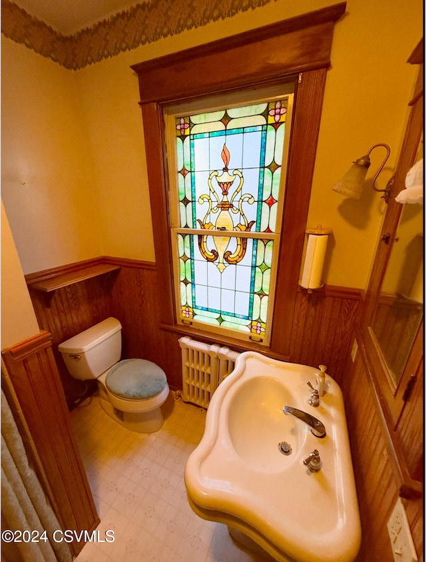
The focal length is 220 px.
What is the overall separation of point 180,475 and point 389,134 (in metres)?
2.09

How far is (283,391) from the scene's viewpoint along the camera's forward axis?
1006 mm

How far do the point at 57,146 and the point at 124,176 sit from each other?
16.9 inches

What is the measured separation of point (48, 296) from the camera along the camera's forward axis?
1446mm

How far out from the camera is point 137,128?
1296 millimetres

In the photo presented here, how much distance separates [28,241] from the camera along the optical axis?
1.30 metres

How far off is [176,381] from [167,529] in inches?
32.6

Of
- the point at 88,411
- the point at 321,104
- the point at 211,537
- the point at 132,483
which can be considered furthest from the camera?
the point at 88,411

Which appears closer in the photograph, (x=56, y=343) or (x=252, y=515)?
(x=252, y=515)

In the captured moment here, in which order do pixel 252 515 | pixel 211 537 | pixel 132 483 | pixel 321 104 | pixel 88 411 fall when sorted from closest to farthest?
pixel 252 515 < pixel 321 104 < pixel 211 537 < pixel 132 483 < pixel 88 411

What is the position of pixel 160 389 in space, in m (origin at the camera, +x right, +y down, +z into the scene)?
(-0.36, 0.73, 1.45)

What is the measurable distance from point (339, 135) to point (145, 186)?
3.56ft

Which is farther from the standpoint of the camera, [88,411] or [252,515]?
[88,411]

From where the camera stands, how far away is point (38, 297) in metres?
1.40

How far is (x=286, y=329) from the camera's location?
1288mm

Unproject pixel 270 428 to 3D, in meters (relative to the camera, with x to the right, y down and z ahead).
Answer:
(0.25, 0.64, 0.94)

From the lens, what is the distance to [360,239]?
3.38ft

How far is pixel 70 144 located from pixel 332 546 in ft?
7.16

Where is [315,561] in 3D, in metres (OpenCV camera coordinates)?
(0.25, 0.67, 0.52)

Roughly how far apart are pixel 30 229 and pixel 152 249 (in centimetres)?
71

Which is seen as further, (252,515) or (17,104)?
(17,104)

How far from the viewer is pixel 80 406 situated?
1.79m

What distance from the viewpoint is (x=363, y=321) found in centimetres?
102
